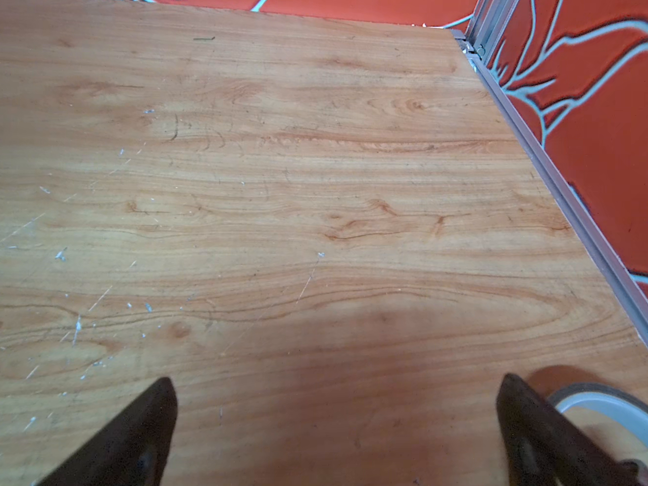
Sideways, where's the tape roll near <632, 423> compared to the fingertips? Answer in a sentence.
The left/right displacement of the tape roll near <632, 423> relative to the tool tip is 5.5 inches right.
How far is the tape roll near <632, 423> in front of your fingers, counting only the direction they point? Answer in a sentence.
The approach depth from the fingertips to the tape roll near <632, 423> is about 1.4 inches.
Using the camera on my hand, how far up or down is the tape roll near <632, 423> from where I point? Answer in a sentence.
The TCP, moving up or down in the tool frame to center on the tape roll near <632, 423>, needs to go 2.7 inches down.
